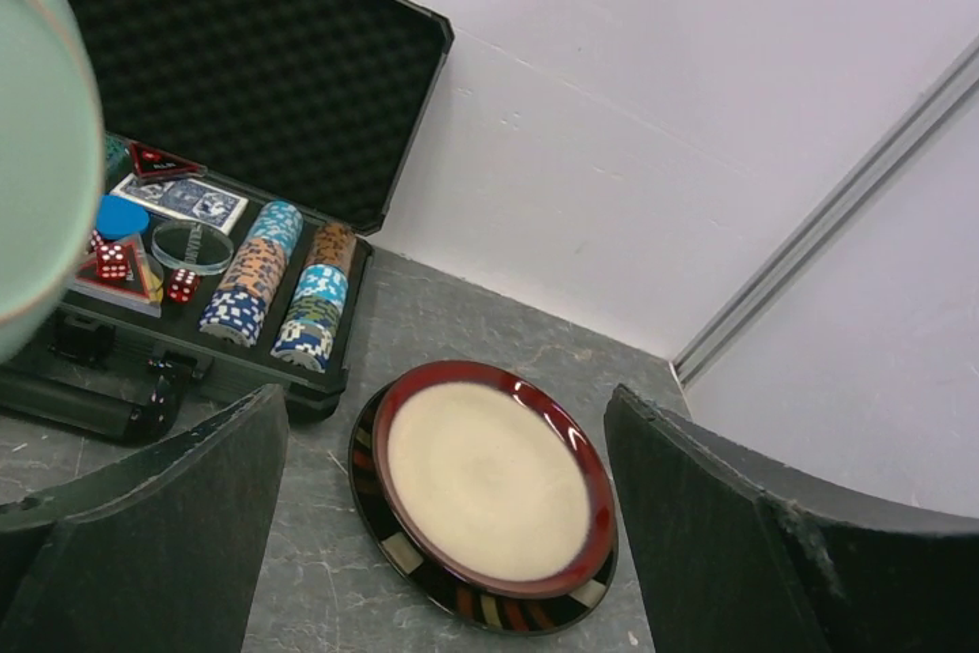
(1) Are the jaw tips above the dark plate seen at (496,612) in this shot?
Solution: yes
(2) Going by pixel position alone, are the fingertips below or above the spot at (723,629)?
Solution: above
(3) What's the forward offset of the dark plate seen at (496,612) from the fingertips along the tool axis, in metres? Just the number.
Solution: 0.013
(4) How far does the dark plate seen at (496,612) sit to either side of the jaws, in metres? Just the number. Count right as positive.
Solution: 0.030
